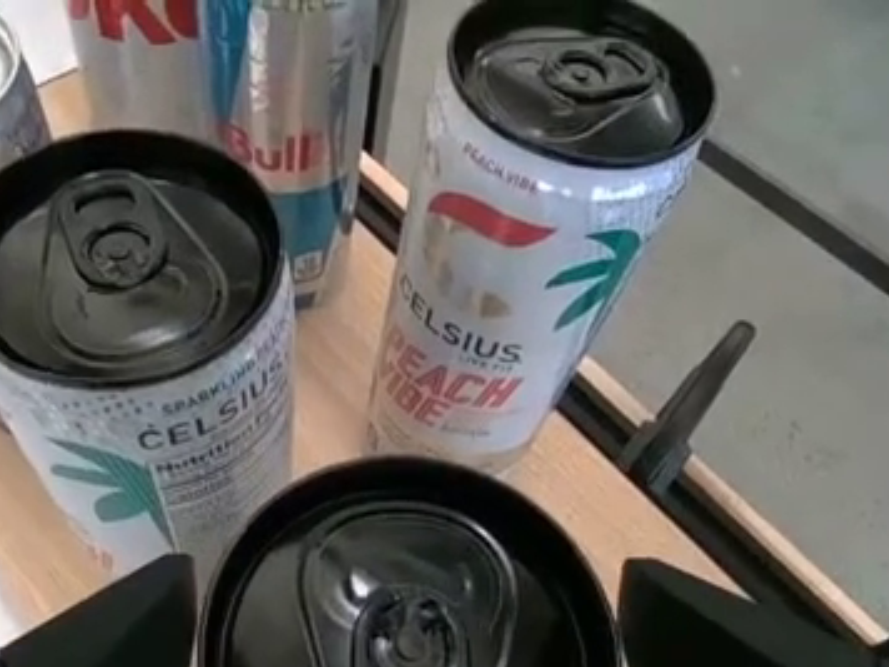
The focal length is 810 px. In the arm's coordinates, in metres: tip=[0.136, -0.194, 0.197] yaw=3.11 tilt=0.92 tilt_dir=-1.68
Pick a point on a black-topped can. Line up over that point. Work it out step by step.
Black-topped can: pixel (413, 658)
Where the gripper would land: (417, 593)
Gap right in the picture: about -0.002 m
Gap up in the picture: about -0.011 m
Picture right, in the arm's axes = (cos(yaw), sin(yaw)) = (cos(3.11), sin(3.11)) = (-1.000, 0.032)
Picture up, in the arm's axes = (-sin(yaw), cos(yaw)) = (-0.032, -1.000)
Move = gap right * picture right + gap up * picture up = -0.002 * (-1.000, 0.032) + (-0.011) * (-0.032, -1.000) = (0.002, 0.011) m
Goal = tip + move = (0.136, -0.194) + (0.002, 0.011) = (0.138, -0.183) m
Distance to move = sqrt(0.002^2 + 0.011^2) = 0.011 m
Already lined up (within 0.02 m)? 0.011 < 0.02, so yes
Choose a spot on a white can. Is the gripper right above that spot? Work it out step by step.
White can: pixel (573, 96)
Where the gripper would land: (417, 593)
Gap right in the picture: about 0.035 m
Gap up in the picture: about 0.103 m
Picture right, in the arm's axes = (cos(yaw), sin(yaw)) = (cos(3.11), sin(3.11)) = (-1.000, 0.032)
Picture up, in the arm's axes = (-sin(yaw), cos(yaw)) = (-0.032, -1.000)
Move = gap right * picture right + gap up * picture up = 0.035 * (-1.000, 0.032) + 0.103 * (-0.032, -1.000) = (-0.038, -0.102) m
Goal = tip + move = (0.136, -0.194) + (-0.038, -0.102) = (0.098, -0.296) m
Distance to move = sqrt((-0.038)^2 + (-0.102)^2) = 0.109 m
Lined up (within 0.02 m)? 0.109 >= 0.02, so no
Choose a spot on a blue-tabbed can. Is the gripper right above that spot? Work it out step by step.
Blue-tabbed can: pixel (285, 46)
Where the gripper would land: (417, 593)
Gap right in the picture: about -0.023 m
Gap up in the picture: about 0.167 m
Picture right, in the arm's axes = (cos(yaw), sin(yaw)) = (cos(3.11), sin(3.11)) = (-1.000, 0.032)
Picture up, in the arm's axes = (-sin(yaw), cos(yaw)) = (-0.032, -1.000)
Move = gap right * picture right + gap up * picture up = -0.023 * (-1.000, 0.032) + 0.167 * (-0.032, -1.000) = (0.018, -0.168) m
Goal = tip + move = (0.136, -0.194) + (0.018, -0.168) = (0.154, -0.362) m
Distance to move = sqrt(0.018^2 + (-0.168)^2) = 0.169 m
Lined up (within 0.02 m)? 0.169 >= 0.02, so no
